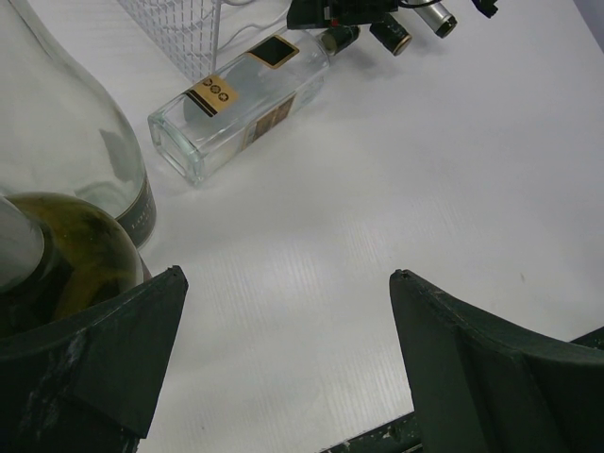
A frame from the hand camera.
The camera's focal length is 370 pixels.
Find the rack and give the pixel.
(192, 36)
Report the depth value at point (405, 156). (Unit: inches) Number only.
18.1
